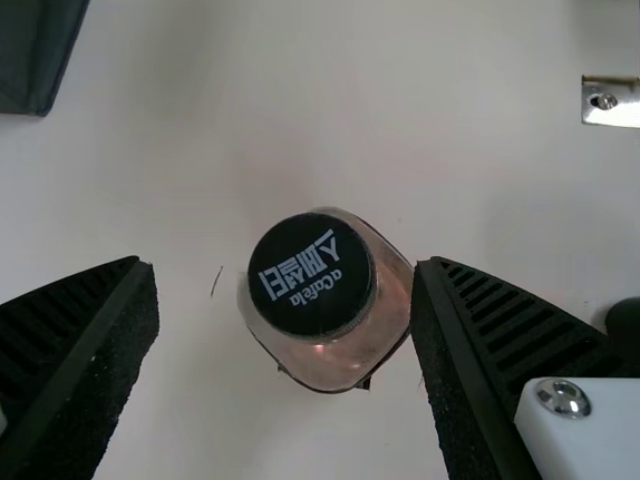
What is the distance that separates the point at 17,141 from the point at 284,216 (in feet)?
0.796

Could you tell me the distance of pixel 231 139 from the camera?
331mm

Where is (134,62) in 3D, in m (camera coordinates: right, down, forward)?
(-0.158, -0.150, 0.360)

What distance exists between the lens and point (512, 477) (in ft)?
0.202

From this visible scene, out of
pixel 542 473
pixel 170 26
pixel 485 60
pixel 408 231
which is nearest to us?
pixel 542 473

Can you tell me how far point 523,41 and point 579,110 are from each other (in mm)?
67

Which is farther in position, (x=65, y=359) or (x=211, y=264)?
(x=211, y=264)

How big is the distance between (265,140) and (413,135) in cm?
10.9

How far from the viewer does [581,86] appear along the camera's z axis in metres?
0.306

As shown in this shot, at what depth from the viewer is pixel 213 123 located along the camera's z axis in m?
0.336

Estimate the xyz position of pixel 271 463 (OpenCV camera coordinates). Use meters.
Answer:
(-0.030, 0.139, 0.272)

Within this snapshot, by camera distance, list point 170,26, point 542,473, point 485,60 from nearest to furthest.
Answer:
point 542,473 → point 485,60 → point 170,26

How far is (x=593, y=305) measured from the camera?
0.271m

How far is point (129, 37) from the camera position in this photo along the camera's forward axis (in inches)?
14.47

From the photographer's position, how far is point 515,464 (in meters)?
0.063

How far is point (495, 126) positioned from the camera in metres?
0.307

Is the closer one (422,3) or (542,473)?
(542,473)

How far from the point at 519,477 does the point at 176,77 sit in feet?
1.197

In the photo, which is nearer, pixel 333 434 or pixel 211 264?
pixel 333 434

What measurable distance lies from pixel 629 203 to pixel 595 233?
0.031m

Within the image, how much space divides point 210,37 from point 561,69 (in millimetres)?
274

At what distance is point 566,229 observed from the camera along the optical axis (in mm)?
284

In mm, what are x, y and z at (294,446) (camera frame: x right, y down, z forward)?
(-16, 129, 273)
